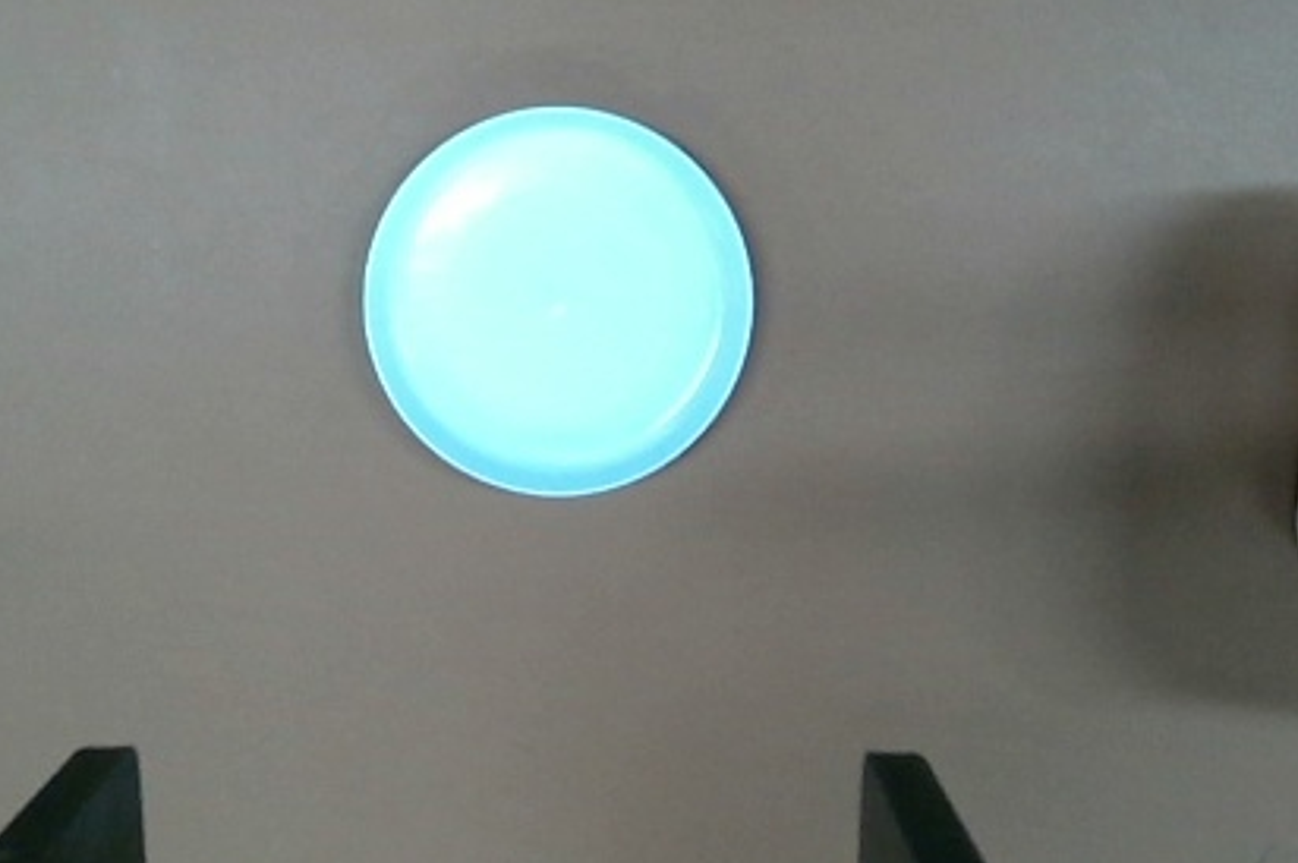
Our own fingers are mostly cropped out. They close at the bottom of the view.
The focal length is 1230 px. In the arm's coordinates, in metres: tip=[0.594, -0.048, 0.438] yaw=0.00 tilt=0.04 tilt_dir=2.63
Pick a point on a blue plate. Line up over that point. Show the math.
Blue plate: pixel (556, 275)
Where the gripper would land: (585, 423)
Offset right in the picture ≈ -0.013 m
Offset up in the picture ≈ 0.073 m
Picture right, in the arm's axes = (cos(yaw), sin(yaw)) = (cos(0.00), sin(0.00)) = (1.000, 0.000)
Picture up, in the arm's axes = (-sin(yaw), cos(yaw)) = (0.000, 1.000)
Move = offset right × picture right + offset up × picture up = -0.013 × (1.000, 0.000) + 0.073 × (0.000, 1.000) = (-0.013, 0.073) m
New position = tip + move = (0.594, -0.048) + (-0.013, 0.073) = (0.581, 0.025) m
Length of the move = √((-0.013)² + 0.073²) = 0.074 m
Lined up to begin with (within 0.02 m)? 0.074 ≥ 0.02, so no
